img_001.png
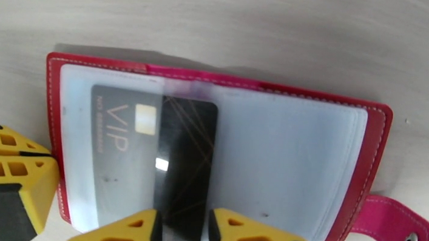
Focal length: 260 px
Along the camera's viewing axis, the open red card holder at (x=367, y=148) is 76 millimeters out.
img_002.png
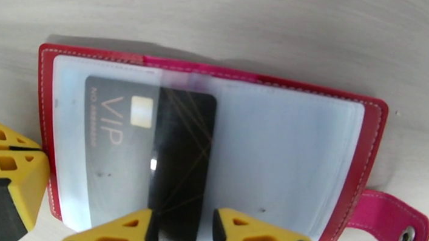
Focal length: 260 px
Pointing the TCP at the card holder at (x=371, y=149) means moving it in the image up.
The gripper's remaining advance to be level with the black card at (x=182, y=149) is 15 millimeters.
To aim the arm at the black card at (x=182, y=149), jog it 5 millimeters left and 25 millimeters up.
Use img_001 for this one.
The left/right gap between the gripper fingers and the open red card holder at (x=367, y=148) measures 65 millimeters right.
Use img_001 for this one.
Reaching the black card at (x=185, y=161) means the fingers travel 4 millimeters left, 19 millimeters up and 15 millimeters forward.
